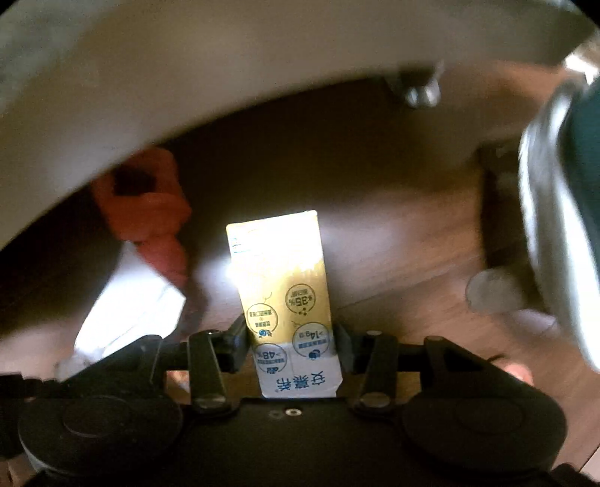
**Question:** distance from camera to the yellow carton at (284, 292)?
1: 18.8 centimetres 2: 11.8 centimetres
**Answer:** 2

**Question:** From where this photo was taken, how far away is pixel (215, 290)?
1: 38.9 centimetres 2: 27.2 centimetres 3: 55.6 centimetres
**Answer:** 2

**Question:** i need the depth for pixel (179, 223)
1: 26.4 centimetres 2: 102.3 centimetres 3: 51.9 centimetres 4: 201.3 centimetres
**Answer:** 1

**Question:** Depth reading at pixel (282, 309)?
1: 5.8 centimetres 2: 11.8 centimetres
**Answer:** 2

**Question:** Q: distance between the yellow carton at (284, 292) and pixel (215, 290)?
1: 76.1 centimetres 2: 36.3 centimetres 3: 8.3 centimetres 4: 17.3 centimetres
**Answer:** 4

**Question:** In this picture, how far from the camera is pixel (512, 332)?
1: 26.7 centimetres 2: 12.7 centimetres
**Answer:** 1

